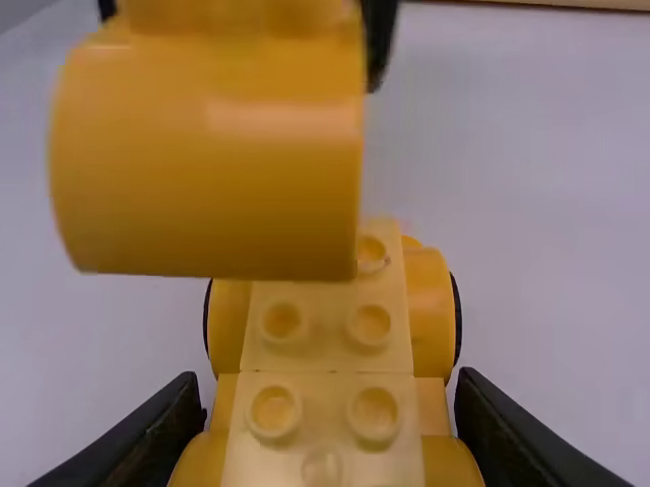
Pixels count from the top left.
offset from gripper axis to the block at [312, 327]: 0.3cm to the left and 3.1cm up.
the block at [312, 327] observed depth: 6.8cm.
